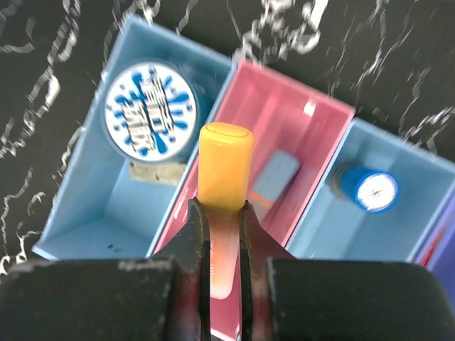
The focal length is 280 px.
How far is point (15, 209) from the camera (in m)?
0.27
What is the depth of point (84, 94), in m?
0.25
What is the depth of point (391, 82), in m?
0.23
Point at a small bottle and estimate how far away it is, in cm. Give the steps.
Pixel: (372, 188)
Opposite edges: (360, 207), (370, 168)
Size in pixels = √((370 - 360)² + (207 - 168)²) = 40 px
Physical size ≈ 2.6 cm
Depth = focal length × physical size / size in pixels = 280 × 2.6 / 40 = 18.2 cm
